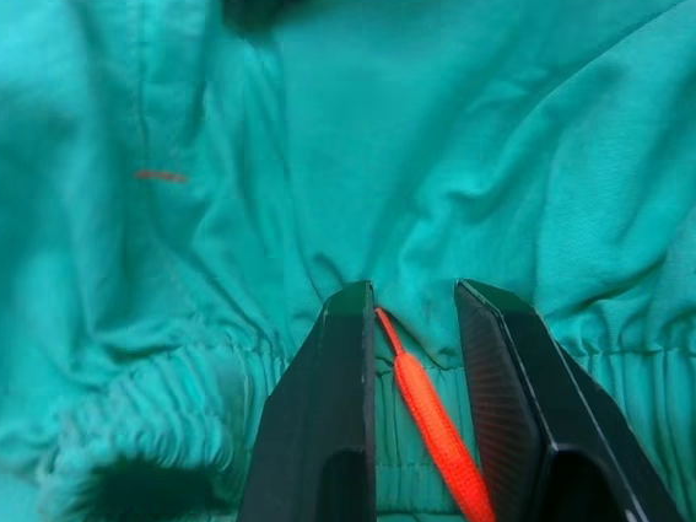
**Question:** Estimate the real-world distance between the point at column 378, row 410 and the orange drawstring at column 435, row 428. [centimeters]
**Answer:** 1.5 cm

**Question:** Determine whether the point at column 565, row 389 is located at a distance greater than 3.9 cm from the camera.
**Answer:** Yes.

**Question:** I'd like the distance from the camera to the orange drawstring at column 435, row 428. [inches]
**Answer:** That's 3.4 in.

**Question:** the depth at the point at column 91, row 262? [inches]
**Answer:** 3.5 in from the camera.

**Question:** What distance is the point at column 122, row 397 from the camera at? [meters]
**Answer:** The depth is 0.081 m.

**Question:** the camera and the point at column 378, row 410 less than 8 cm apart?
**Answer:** No.

